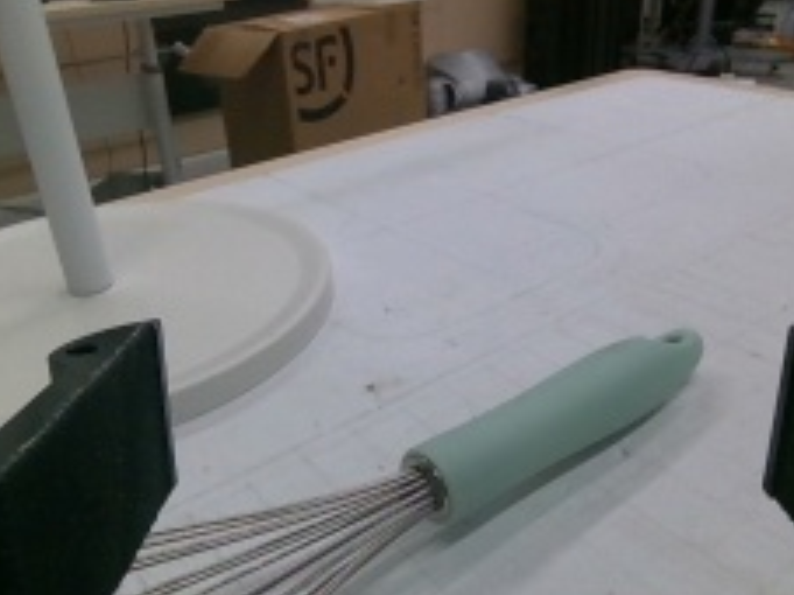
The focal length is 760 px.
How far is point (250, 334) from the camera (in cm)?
28.9
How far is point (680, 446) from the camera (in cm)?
23.7
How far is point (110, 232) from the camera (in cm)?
38.5
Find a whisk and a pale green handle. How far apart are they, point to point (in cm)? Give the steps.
Whisk: pixel (243, 572), depth: about 20.0 cm
Pale green handle: pixel (603, 393), depth: about 22.9 cm
Gap in the image plane: about 11.2 cm
Depth gap = 22.9 - 20.0 = 2.9 cm
Total distance = sqrt(gap in the image plane^2 + depth gap^2) = sqrt(11.2^2 + 2.9^2) = 11.6 cm
